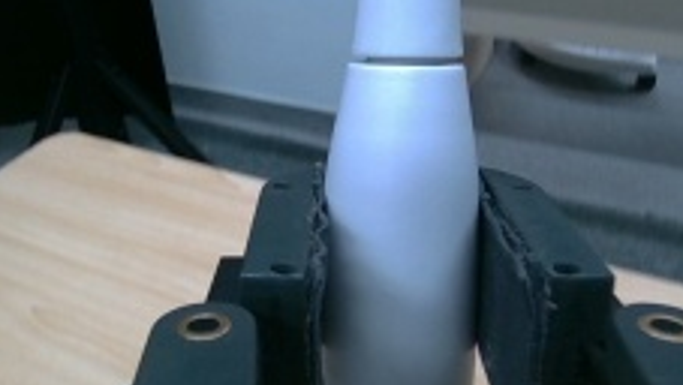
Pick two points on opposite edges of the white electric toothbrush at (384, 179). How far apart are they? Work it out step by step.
Physical size: about 2.1 cm
Endpoints: (326, 178), (476, 183)
Size in pixels = sqrt((476 - 326)^2 + (183 - 178)^2) = 150 px
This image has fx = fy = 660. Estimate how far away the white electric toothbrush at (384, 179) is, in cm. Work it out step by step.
Depth = focal length * physical size / size in pixels = 660 * 2.1 / 150 = 9.2 cm
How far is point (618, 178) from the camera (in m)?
1.513
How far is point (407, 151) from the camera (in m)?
0.089
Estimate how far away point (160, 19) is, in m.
1.716
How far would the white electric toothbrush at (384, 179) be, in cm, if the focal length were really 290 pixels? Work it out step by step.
Depth = focal length * physical size / size in pixels = 290 * 2.1 / 150 = 4.1 cm
